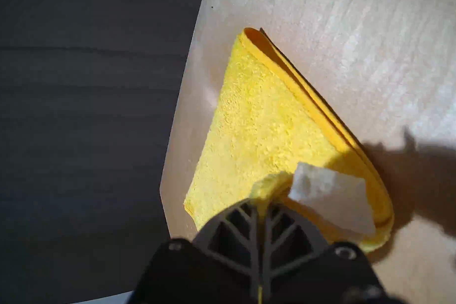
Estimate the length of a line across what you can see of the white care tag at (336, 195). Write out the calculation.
Actual size ≈ 2.4 cm
Opposite edges: (329, 221), (343, 173)
Size in the image = √((343 - 329)² + (221 - 173)²) = 50 px
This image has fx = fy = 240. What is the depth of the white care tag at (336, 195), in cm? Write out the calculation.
Distance = focal length × actual size / size in the image = 240 × 2.4 / 50 = 11.5 cm
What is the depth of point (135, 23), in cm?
82.1
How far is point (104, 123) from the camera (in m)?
1.074
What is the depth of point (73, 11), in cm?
69.2
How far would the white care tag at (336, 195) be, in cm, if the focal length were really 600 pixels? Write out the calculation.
Distance = focal length × actual size / size in the image = 600 × 2.4 / 50 = 28.8 cm
